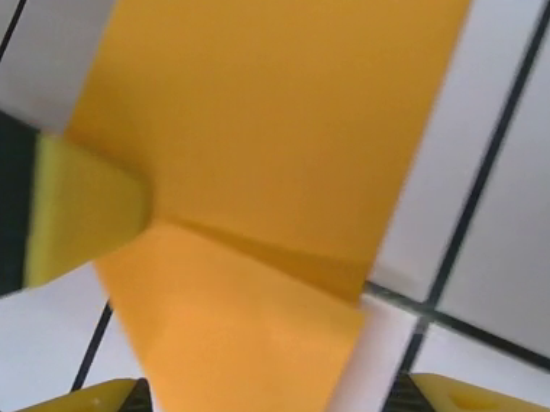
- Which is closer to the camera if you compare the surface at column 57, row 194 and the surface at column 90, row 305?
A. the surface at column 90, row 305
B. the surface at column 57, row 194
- B
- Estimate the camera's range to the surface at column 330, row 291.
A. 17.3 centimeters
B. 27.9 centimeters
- A
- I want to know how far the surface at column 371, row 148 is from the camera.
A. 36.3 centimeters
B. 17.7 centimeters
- B
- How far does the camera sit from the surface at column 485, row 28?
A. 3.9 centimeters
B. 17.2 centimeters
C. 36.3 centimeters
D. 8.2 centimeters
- B
